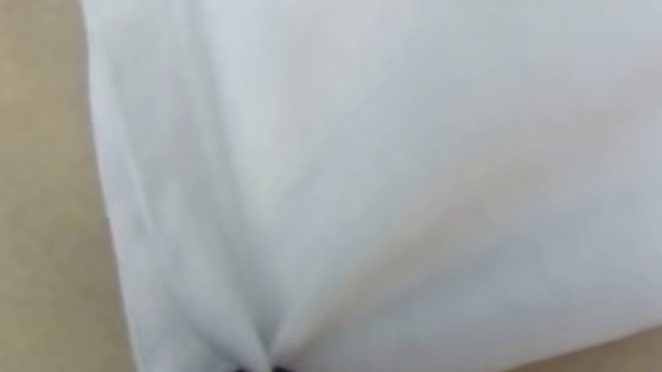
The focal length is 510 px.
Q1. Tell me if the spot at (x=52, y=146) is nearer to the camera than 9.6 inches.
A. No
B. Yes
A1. B

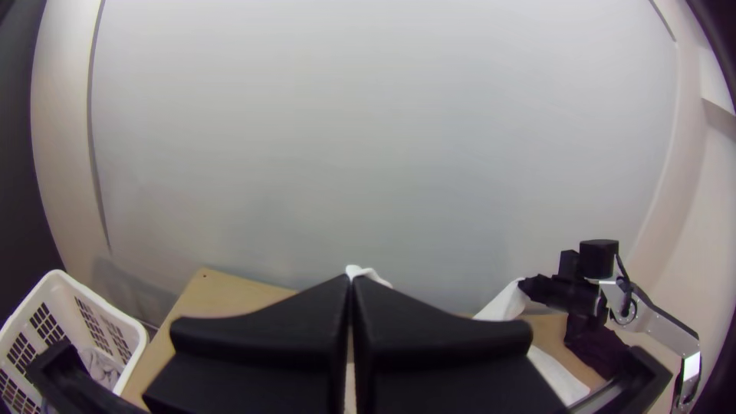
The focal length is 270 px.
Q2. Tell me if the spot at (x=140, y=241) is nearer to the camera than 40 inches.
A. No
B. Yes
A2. B

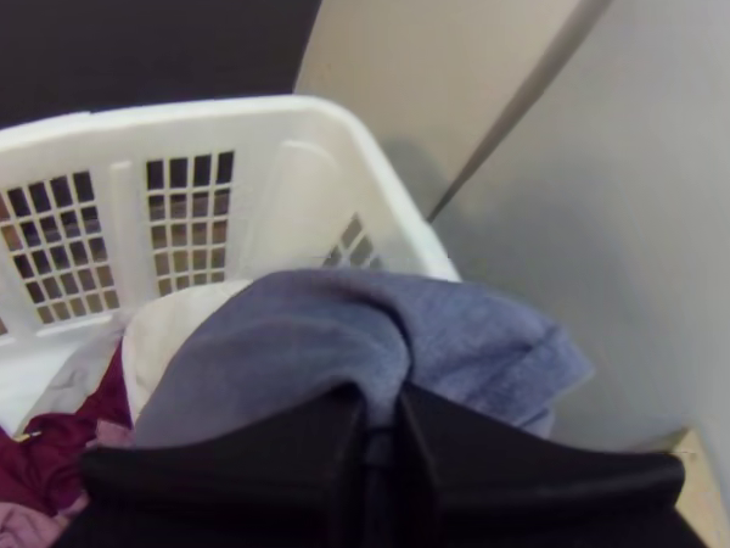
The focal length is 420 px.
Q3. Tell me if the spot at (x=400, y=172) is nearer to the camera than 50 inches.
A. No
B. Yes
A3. B

